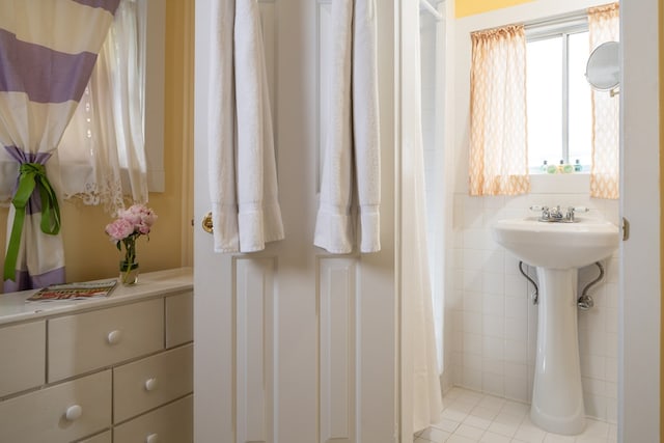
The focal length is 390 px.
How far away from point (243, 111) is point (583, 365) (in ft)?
6.86

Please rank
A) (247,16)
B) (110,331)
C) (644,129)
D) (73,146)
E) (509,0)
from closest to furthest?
1. (644,129)
2. (247,16)
3. (110,331)
4. (73,146)
5. (509,0)

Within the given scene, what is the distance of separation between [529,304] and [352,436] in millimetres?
1439

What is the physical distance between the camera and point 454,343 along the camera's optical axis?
7.84 ft

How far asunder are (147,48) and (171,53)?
0.56ft

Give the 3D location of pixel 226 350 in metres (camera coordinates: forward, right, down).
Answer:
(1.18, -0.32, 0.39)

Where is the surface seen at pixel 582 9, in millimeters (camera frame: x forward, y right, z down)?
(1994, 1280, -1081)

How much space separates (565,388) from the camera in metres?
1.88

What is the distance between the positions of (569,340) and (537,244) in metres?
0.57

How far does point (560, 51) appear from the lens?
2168mm

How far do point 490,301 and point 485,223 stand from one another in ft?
1.49

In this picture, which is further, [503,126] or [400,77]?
[503,126]

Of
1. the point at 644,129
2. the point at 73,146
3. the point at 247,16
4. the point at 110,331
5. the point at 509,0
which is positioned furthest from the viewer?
the point at 509,0

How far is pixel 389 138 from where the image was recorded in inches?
44.4

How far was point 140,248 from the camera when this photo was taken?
73.3 inches

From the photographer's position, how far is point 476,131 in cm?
226

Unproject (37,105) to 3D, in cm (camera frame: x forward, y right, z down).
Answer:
(141, -106, -42)

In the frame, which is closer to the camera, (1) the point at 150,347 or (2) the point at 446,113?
(1) the point at 150,347

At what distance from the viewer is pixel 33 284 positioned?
1.42 metres

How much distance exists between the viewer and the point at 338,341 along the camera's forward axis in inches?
45.8

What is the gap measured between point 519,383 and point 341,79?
6.58ft

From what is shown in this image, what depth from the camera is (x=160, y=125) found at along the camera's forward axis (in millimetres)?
1890

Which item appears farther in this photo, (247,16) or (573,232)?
(573,232)
